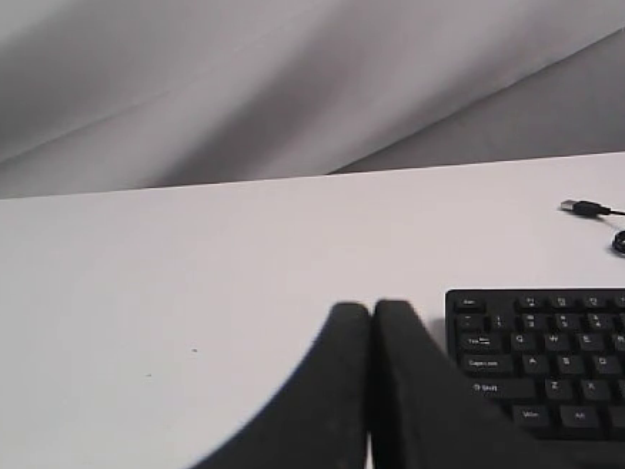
How far from the camera would you say the spot at [276, 339] is, in millimetres?
=> 464
Give a pixel on a keyboard, and its distance along the optical axis in millimetres.
=> [624, 361], 368 millimeters
Estimate the real-world distance between the spot at [351, 94] and the spot at [444, 104]. Report lengths in millimetres.
=> 111
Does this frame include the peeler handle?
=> no
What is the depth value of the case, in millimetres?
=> not in view
